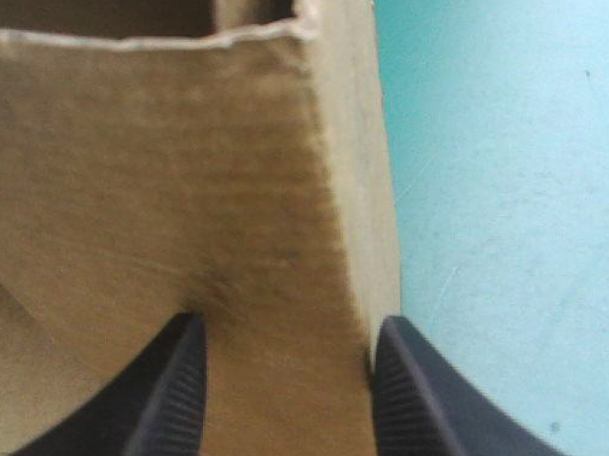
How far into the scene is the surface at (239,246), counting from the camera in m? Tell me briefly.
Somewhere near 0.099 meters.
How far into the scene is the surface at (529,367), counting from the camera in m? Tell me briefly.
Somewhere near 0.227 meters.
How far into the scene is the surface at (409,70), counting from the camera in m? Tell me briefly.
Somewhere near 0.321 meters.
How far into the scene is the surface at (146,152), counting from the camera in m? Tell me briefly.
Somewhere near 0.087 meters.
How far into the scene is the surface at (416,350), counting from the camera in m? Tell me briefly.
Somewhere near 0.104 meters.
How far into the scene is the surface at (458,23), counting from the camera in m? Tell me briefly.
Somewhere near 0.334 meters.
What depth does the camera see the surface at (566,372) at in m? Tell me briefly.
About 0.224 meters.
